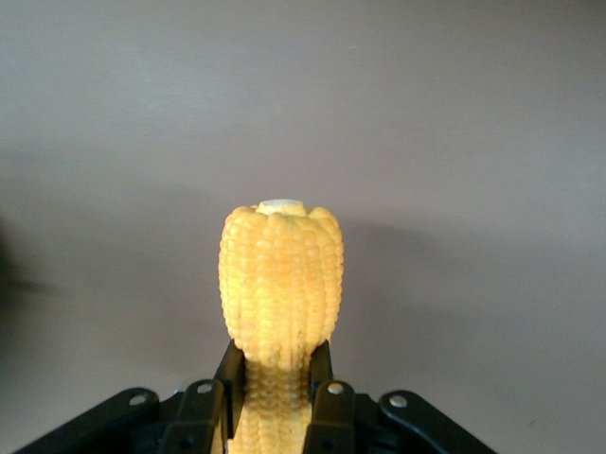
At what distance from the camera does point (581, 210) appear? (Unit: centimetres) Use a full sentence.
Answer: In camera coordinates, point (581, 210) has a depth of 28.2 centimetres.
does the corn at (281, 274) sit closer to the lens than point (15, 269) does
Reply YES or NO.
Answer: YES
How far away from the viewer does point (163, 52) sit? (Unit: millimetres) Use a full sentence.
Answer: From where the picture was taken, point (163, 52) is about 272 millimetres away.
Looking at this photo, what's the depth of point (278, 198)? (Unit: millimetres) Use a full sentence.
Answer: Point (278, 198) lies at roughly 289 millimetres from the camera.
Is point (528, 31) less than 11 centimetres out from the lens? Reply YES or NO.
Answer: NO
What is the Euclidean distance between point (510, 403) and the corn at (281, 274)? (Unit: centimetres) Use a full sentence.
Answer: A straight line from point (510, 403) to the corn at (281, 274) would be 29.1 centimetres long.
